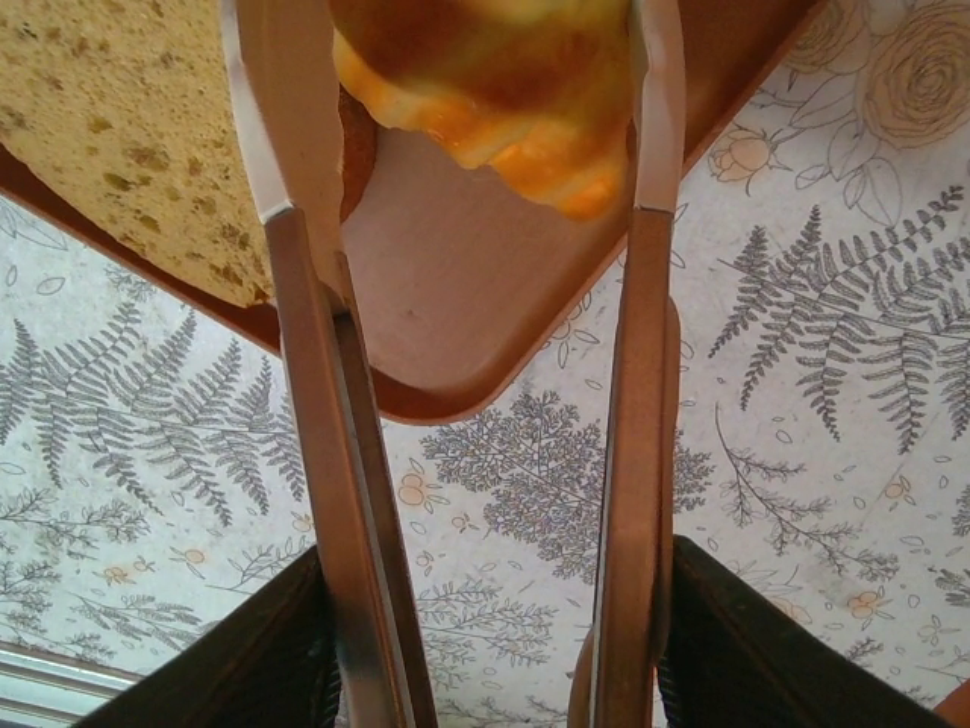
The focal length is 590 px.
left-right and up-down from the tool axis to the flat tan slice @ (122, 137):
left: 10.4 cm / up: 5.6 cm
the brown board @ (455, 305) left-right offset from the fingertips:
left: 1.4 cm
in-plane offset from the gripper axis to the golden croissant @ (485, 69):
left: 0.3 cm / up: 7.3 cm
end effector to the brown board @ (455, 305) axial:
12.3 cm
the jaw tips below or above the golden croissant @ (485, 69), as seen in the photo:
below
